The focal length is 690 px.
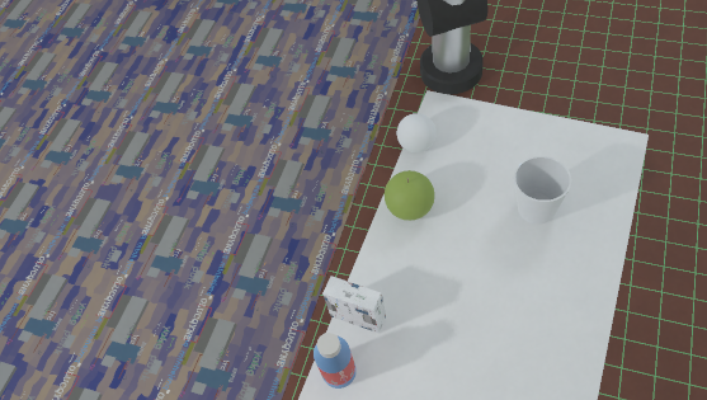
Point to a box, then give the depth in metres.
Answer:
(354, 304), 0.964 metres

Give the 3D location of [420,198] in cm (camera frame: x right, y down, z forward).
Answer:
(10.4, -0.2, 106.8)

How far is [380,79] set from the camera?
2.436 metres

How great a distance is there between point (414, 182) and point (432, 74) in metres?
0.266

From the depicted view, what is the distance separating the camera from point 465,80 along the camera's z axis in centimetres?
122.9

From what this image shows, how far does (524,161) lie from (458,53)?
256mm

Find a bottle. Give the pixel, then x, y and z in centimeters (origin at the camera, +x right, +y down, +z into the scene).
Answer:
(334,361), at (-2.5, 21.3, 91.7)

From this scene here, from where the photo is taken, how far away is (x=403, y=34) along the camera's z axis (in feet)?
8.346

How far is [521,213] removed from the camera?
1.094 meters

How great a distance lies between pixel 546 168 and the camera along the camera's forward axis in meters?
1.071

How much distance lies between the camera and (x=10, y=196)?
2344mm

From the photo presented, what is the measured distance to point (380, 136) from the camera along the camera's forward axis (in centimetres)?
122.4

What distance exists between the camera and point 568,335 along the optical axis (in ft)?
3.242

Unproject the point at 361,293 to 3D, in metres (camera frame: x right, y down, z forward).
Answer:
(0.011, 0.131, 0.971)
